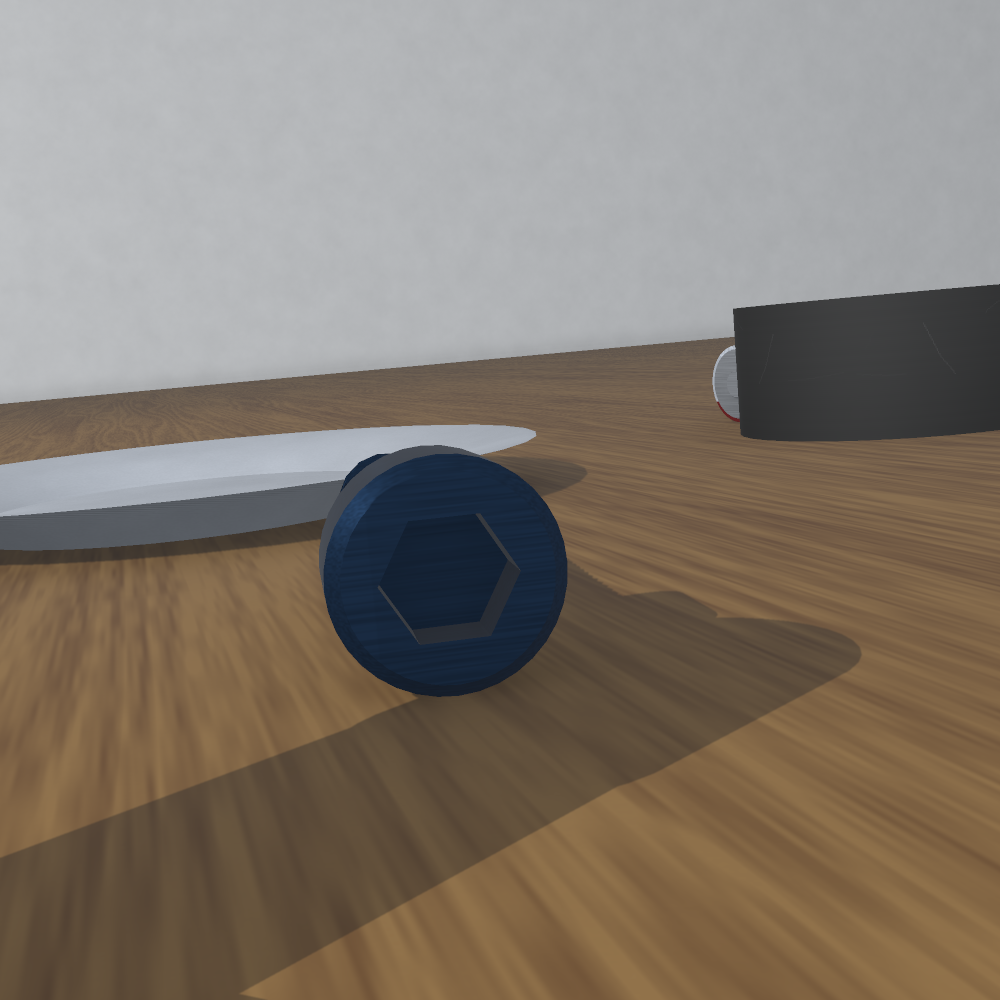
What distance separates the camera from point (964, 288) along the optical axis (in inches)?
16.02

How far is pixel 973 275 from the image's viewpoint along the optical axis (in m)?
3.168

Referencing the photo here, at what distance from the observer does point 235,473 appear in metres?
0.446

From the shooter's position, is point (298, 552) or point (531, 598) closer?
point (531, 598)

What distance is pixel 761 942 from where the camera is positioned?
0.090 meters

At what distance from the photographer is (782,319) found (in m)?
0.433

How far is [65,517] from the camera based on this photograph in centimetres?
29.7

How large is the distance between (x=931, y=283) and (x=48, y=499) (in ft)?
9.965

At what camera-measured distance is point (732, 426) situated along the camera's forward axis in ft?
1.701

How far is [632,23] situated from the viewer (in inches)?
111.70

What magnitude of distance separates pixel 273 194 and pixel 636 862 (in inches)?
105.19

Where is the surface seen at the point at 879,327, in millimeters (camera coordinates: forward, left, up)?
(412, -125, 57)

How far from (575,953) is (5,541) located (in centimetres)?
27.0

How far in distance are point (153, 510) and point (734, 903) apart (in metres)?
0.230

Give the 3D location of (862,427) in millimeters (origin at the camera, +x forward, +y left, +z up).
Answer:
(419, -122, 24)

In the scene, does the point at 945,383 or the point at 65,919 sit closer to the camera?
the point at 65,919

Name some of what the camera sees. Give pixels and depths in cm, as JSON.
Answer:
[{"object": "plate", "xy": [200, 479], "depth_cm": 44.3}]
